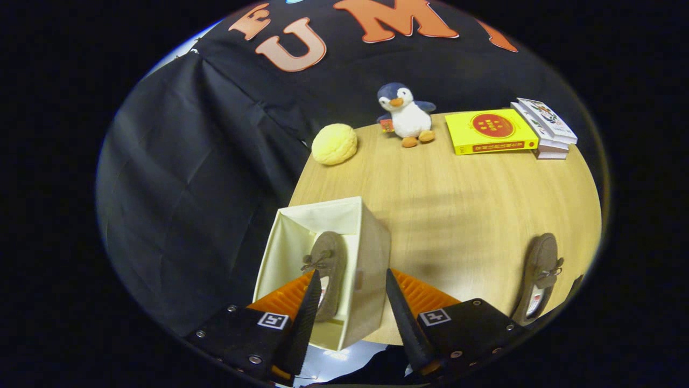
Is the list [the yellow plush bun, the yellow book] already sorted by image x from smallest to largest, with x growing rightward? Return JSON.
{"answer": "yes"}

With a barrier placed midway between the yellow plush bun and the yellow book, which side of it in the image, right or left, would the arm reach to grab the yellow book? Return JSON.
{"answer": "right"}

